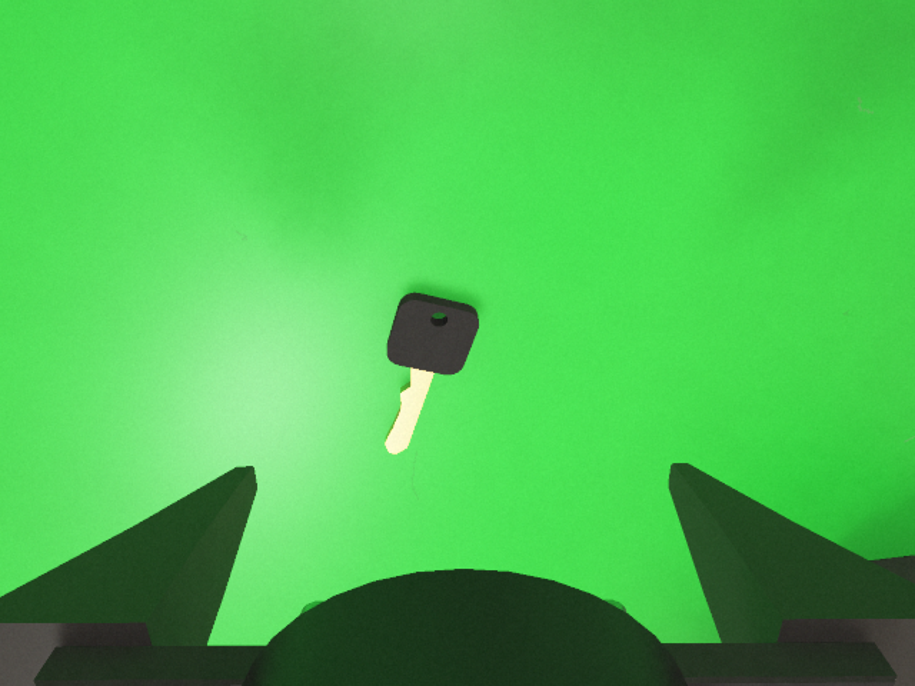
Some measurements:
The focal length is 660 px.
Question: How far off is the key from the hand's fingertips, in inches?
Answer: 1.4 in

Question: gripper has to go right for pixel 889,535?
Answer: Yes

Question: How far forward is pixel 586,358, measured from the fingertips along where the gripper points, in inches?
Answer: 1.6 in

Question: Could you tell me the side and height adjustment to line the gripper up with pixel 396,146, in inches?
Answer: Left 0.5 in and up 2.4 in

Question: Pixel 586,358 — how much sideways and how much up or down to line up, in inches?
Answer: Right 1.2 in and up 0.2 in

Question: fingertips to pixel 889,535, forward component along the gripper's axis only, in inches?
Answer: 2.4 in

